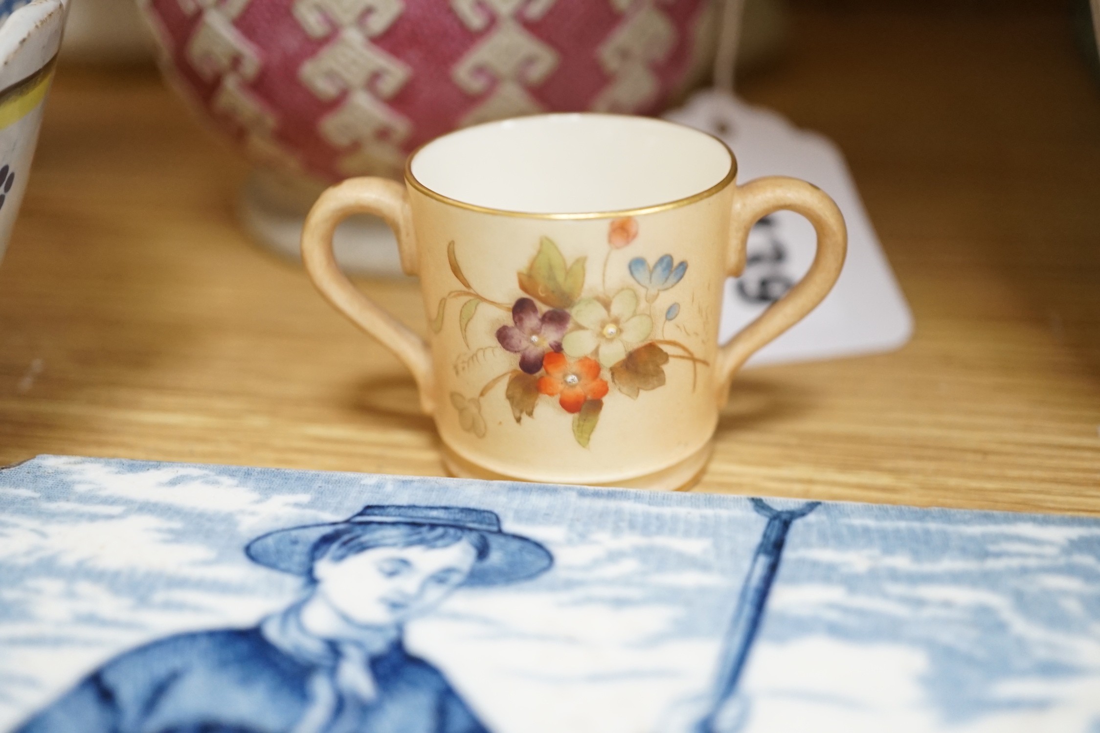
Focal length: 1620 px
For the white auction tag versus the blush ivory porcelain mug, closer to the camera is the blush ivory porcelain mug.
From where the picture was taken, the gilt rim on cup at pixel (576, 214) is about eighteen centimetres away.
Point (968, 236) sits twenty-seven centimetres from the camera.
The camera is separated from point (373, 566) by seventeen centimetres.
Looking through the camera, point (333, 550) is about eighteen centimetres away.
